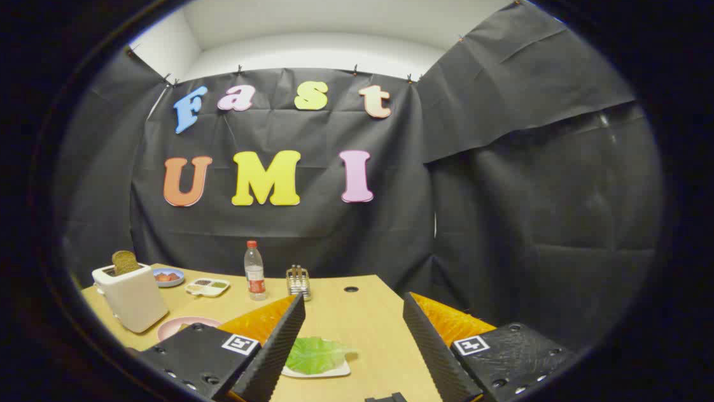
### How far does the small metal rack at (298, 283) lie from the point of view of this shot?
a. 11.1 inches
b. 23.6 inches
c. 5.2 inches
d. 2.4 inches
b. 23.6 inches

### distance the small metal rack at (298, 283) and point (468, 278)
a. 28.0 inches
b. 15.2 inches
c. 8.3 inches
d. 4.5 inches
a. 28.0 inches

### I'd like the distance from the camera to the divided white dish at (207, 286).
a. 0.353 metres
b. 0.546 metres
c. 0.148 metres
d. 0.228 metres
b. 0.546 metres

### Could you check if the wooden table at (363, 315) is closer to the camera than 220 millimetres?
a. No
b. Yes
a. No

